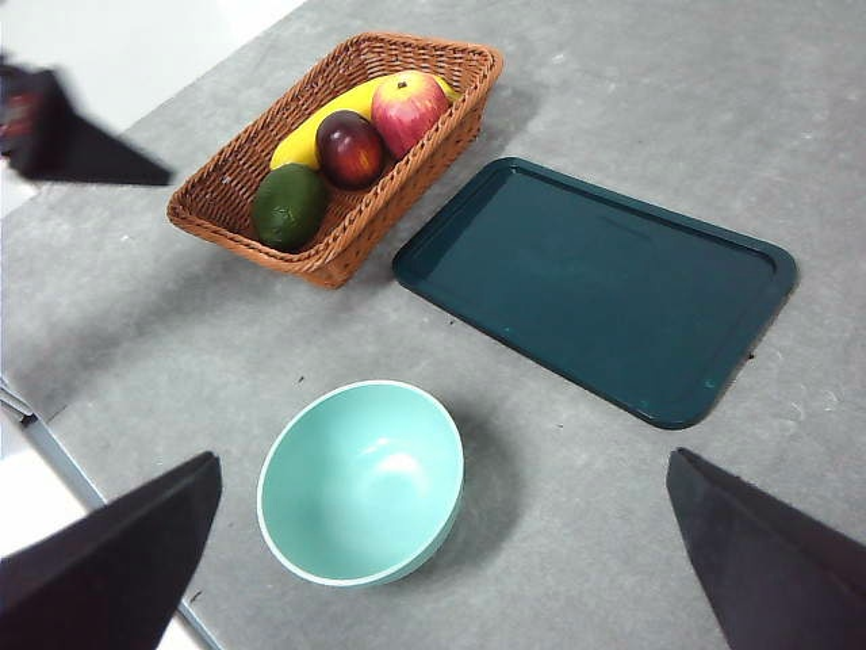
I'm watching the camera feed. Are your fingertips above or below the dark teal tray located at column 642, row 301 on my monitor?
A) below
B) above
A) below
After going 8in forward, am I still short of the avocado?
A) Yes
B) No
A) Yes
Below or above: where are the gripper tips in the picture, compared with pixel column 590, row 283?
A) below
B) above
A) below
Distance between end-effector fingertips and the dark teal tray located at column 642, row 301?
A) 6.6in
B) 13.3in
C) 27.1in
B) 13.3in
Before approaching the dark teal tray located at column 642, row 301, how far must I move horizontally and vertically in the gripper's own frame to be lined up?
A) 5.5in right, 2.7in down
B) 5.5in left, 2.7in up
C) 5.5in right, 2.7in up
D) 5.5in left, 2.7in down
A) 5.5in right, 2.7in down
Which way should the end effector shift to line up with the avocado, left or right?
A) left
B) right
A) left
